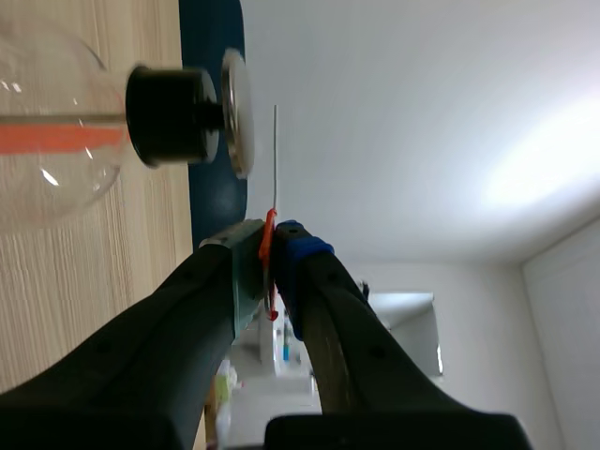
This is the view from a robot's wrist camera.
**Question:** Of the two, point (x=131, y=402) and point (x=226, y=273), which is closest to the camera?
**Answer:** point (x=131, y=402)

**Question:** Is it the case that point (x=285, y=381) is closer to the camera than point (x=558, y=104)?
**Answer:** no

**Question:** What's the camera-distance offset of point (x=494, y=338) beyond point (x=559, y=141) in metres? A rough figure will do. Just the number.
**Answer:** 1.1

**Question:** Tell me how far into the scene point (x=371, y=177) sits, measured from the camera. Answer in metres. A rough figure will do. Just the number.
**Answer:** 1.7

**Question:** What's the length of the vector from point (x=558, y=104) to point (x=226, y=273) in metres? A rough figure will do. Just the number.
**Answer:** 1.6

